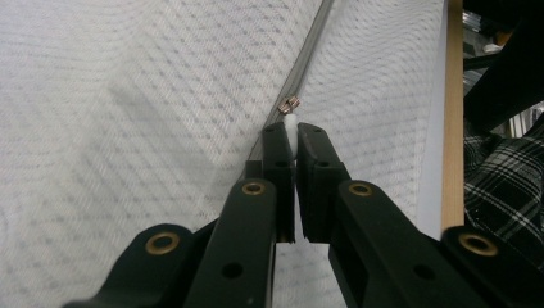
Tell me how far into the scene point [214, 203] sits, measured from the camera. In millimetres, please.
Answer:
Point [214, 203] sits about 128 millimetres away.
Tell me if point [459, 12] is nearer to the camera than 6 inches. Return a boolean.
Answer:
False
